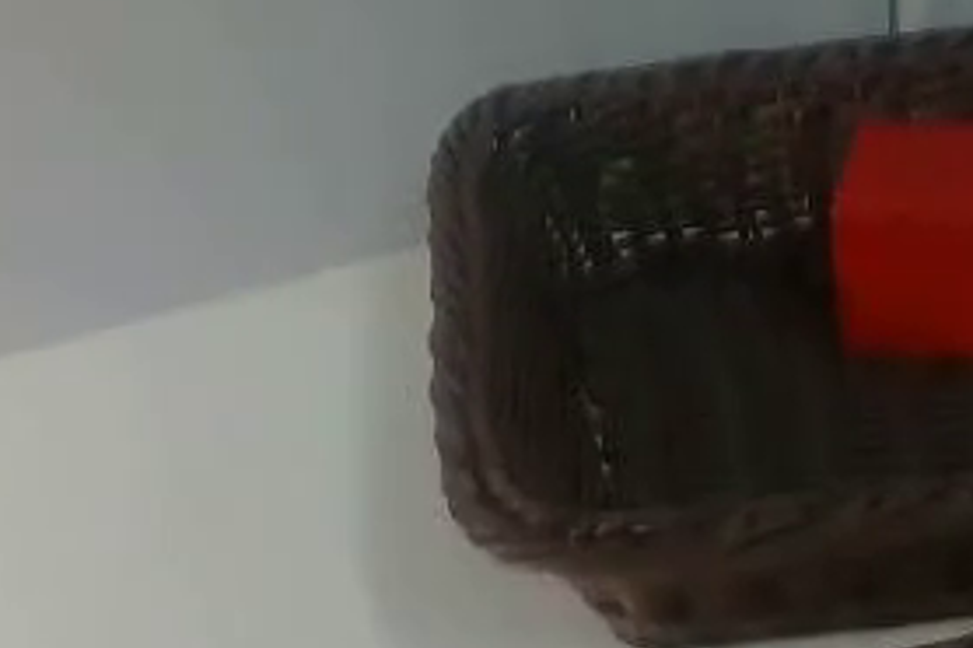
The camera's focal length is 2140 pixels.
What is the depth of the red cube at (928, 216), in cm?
59.3
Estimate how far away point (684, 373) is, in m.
0.611
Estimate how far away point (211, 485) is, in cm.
61.4
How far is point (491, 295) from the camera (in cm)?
56.6
